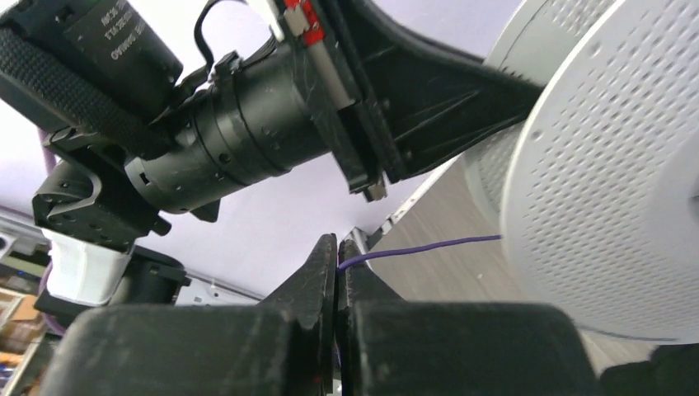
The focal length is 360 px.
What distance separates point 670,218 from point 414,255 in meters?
0.51

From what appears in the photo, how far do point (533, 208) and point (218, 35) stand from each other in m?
0.56

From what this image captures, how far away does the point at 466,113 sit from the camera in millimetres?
172

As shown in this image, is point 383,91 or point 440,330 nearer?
point 440,330

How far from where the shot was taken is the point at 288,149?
17.0cm

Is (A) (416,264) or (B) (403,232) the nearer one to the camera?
(A) (416,264)

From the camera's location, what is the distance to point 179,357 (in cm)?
3.1

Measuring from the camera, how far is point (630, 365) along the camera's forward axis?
1.106 ft

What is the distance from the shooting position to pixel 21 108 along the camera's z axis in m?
0.16

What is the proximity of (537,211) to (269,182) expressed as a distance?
2.031ft

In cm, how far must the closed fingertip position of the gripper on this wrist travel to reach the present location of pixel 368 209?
64.7

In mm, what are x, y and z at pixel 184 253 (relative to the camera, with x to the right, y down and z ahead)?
(-348, 111, 768)

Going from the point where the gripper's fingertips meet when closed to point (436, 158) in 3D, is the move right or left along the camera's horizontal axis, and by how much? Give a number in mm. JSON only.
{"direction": "right", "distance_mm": 49}

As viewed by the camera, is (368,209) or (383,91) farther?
(368,209)

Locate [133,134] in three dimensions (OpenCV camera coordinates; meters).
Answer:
(-0.095, -0.030, 0.159)

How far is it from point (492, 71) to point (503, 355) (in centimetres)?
16.1

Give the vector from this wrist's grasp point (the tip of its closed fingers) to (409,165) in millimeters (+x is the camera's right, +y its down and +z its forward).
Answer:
(35, -37, 30)

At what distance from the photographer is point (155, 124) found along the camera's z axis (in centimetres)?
16.9

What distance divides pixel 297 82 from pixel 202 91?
0.199 feet

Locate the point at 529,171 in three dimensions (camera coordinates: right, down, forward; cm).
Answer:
(6.6, -1.1, 12.7)

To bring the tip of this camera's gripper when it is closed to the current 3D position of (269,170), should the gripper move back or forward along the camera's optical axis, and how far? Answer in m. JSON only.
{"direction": "forward", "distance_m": 0.031}

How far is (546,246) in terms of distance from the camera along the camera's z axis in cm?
14.6

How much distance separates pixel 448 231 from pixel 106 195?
0.51 m

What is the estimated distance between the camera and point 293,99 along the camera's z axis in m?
0.16

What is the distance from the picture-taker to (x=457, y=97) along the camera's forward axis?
167mm

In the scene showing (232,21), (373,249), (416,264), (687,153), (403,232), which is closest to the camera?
(687,153)

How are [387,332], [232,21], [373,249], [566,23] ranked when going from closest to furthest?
1. [387,332]
2. [566,23]
3. [232,21]
4. [373,249]
